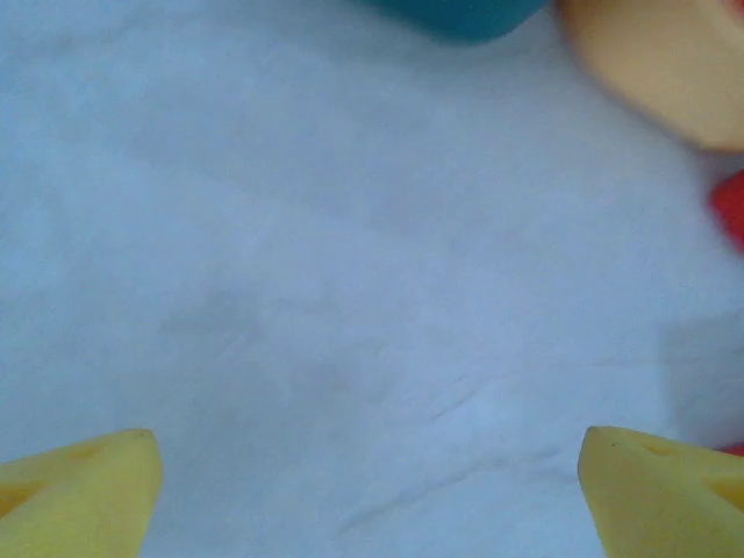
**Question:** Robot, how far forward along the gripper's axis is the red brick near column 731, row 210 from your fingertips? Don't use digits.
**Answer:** Sixteen centimetres.

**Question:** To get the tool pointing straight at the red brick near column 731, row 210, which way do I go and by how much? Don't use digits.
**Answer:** Right nineteen centimetres, up zero centimetres.

